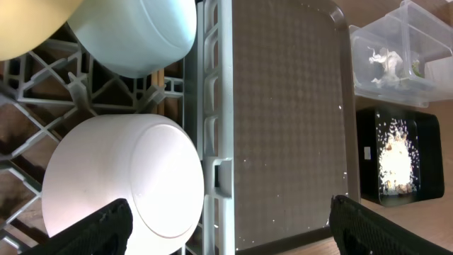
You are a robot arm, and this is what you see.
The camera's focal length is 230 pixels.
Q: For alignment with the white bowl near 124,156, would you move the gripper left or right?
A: My answer: left.
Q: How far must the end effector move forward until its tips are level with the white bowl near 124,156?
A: That'd be 43 millimetres.
